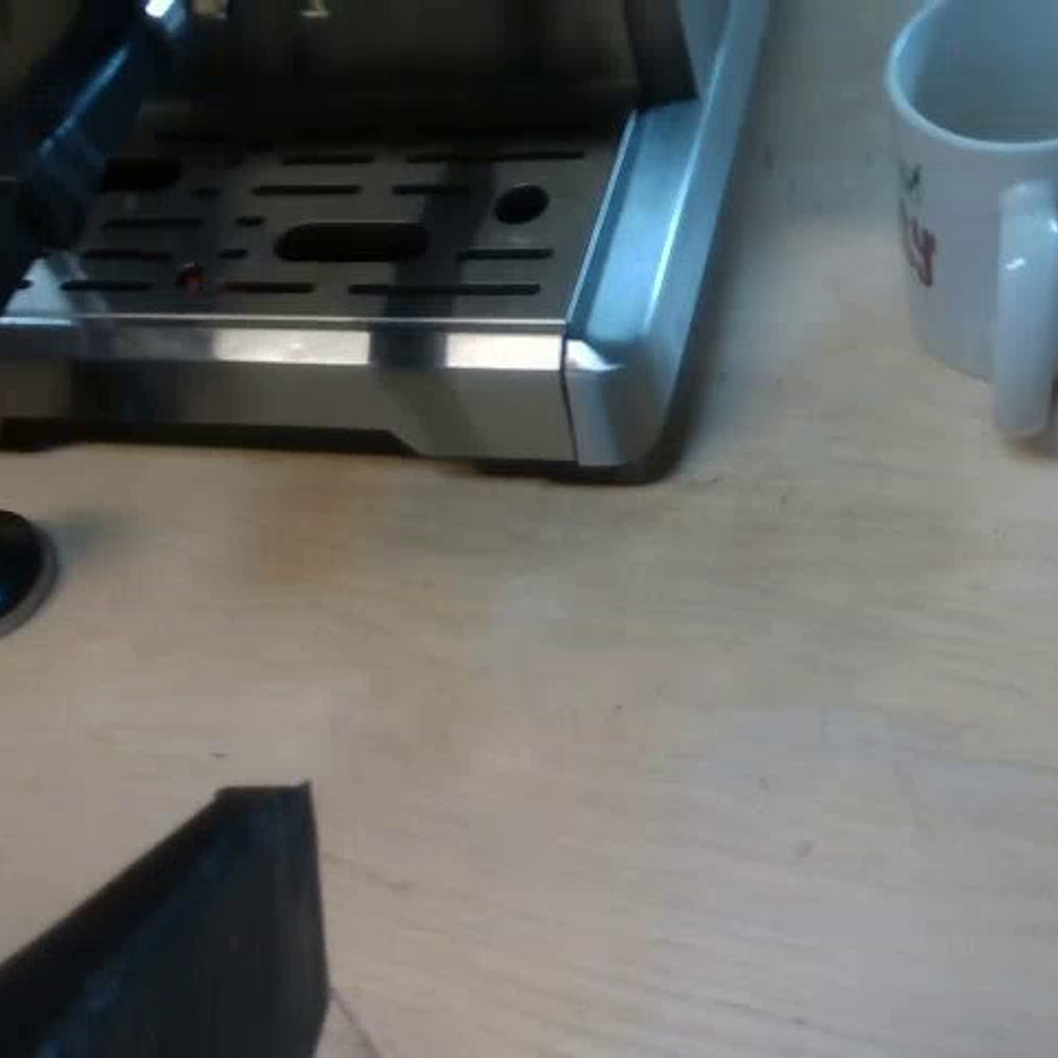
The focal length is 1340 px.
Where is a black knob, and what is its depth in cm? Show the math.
Location: (12, 567)
Opposite edges: (11, 514), (11, 631)
Apparent size = 631 − 514 = 117 px
Physical size ≈ 4.3 cm
Depth = focal length × physical size / apparent size = 1340 × 4.3 / 117 = 49.2 cm
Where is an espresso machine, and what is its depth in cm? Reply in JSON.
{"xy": [413, 225], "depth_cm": 45.1}
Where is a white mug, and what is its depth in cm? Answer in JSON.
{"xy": [1034, 104], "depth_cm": 43.4}
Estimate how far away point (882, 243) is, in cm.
48.6
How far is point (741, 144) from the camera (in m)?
0.531
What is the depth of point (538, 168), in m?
0.455
